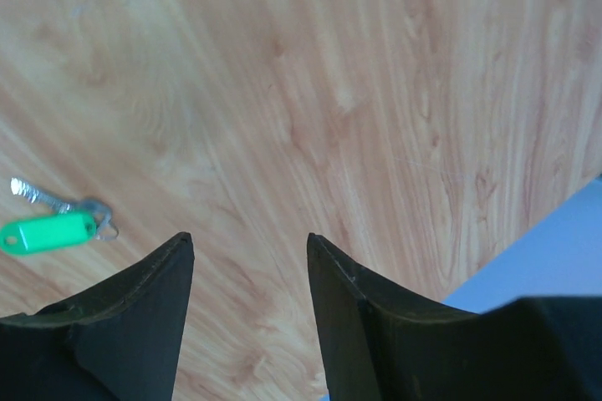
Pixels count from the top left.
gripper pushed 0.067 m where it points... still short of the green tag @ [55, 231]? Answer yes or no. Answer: No
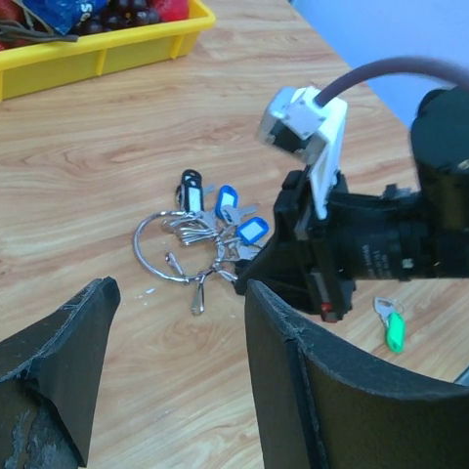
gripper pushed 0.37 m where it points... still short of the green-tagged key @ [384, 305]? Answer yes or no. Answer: No
